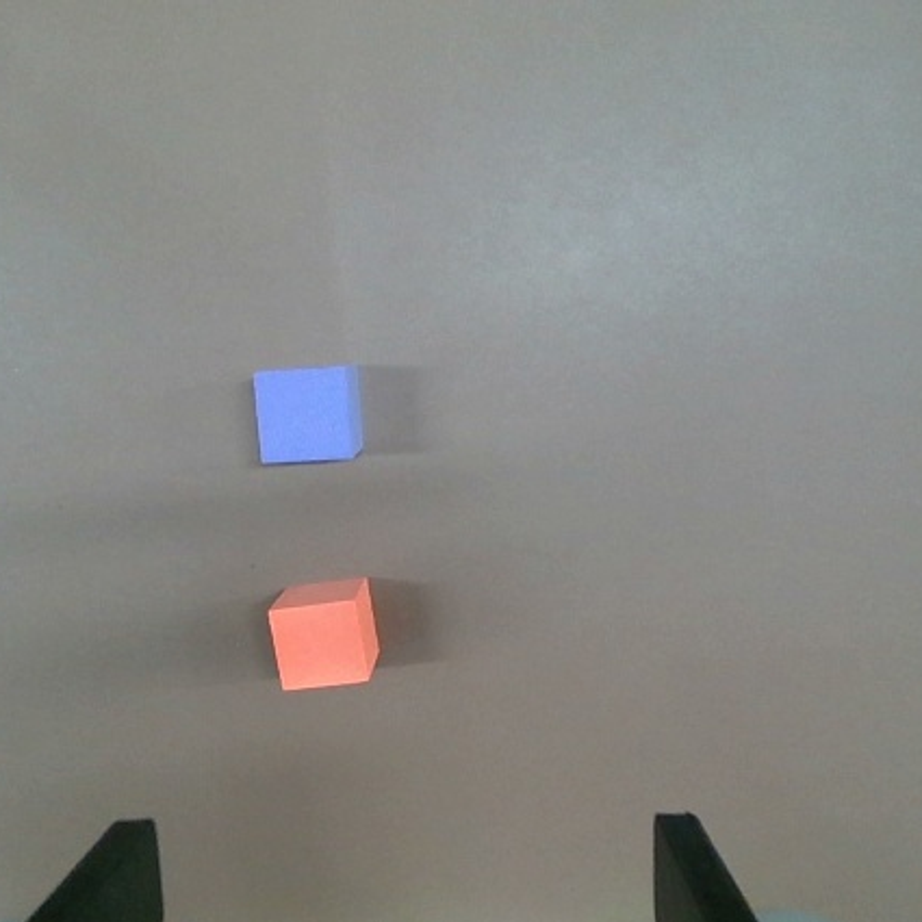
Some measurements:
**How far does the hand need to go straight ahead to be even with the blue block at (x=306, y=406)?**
39.7 cm

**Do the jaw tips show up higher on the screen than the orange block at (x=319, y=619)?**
No

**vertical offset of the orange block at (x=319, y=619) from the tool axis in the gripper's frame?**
Down by 5.3 cm

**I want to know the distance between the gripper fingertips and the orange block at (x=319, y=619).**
42.0 cm

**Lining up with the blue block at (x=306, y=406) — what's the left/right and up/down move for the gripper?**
Left by 8.7 cm, up by 9.1 cm

